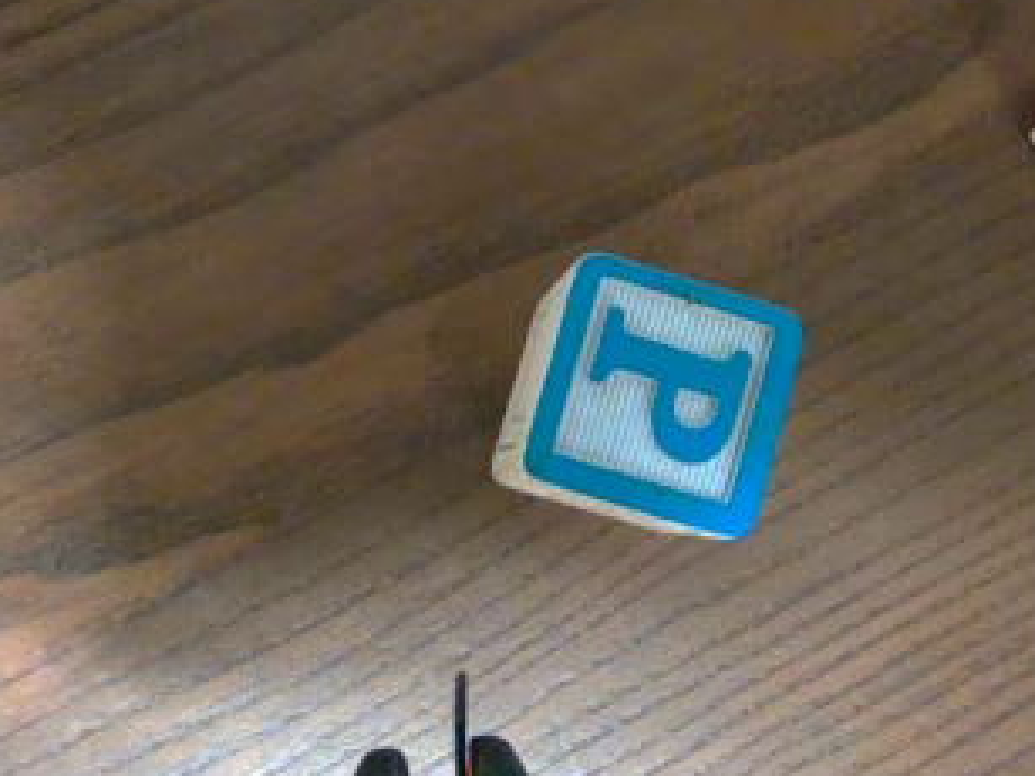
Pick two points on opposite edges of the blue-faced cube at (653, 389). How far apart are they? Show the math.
Physical size: about 3.1 cm
Opposite edges: (617, 518), (685, 278)
Apparent size = sqrt((685 - 617)^2 + (518 - 278)^2) = 249 px
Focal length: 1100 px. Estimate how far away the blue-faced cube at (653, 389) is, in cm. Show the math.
Depth = focal length * physical size / apparent size = 1100 * 3.1 / 249 = 13.7 cm
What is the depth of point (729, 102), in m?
0.17
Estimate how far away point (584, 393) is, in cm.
13.3
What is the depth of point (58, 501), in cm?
16.0
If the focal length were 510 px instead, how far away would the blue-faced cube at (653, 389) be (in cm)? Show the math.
Depth = focal length * physical size / apparent size = 510 * 3.1 / 249 = 6.3 cm
